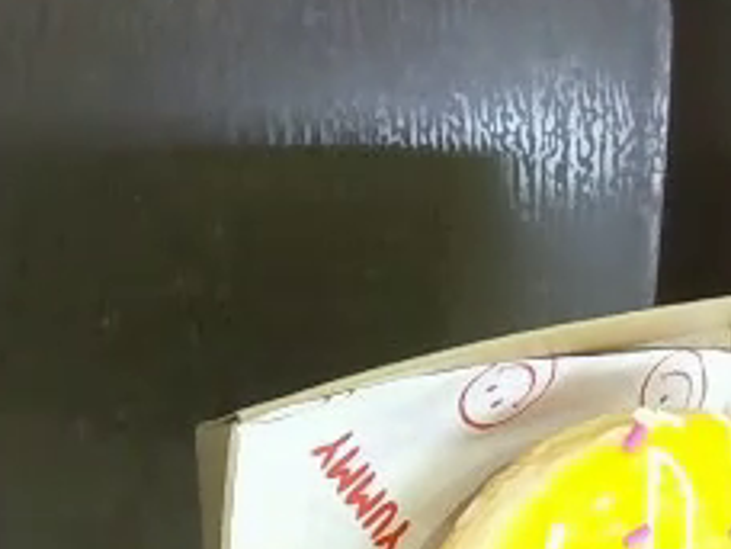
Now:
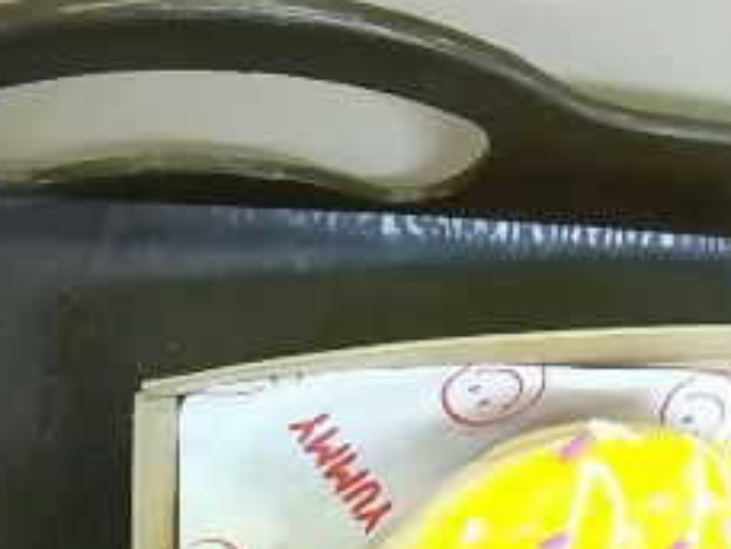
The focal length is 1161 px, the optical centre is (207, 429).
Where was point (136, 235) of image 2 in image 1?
out of view
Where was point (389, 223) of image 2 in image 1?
out of view
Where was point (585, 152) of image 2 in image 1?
out of view
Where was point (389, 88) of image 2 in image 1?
out of view
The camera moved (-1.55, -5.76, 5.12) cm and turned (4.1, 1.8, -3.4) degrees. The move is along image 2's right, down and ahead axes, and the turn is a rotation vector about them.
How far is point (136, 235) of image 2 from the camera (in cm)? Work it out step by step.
Same point in image 1: out of view, so can't triangulate
Depth: about 18.7 cm
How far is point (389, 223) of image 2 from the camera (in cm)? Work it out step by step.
Same point in image 1: out of view, so can't triangulate
Depth: about 19.0 cm
